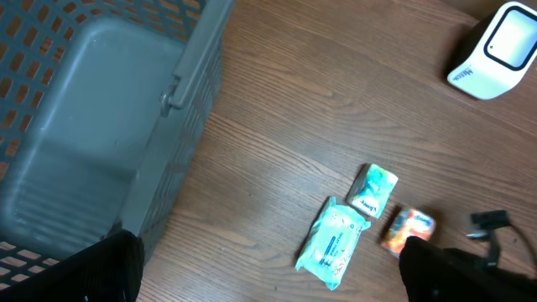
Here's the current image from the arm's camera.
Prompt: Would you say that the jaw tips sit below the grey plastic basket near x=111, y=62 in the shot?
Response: Yes

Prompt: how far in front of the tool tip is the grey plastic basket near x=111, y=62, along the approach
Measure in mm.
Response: Around 370 mm

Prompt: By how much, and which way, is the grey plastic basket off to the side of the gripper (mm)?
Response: 249 mm to the left

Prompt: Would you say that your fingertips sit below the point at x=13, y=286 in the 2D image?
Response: No

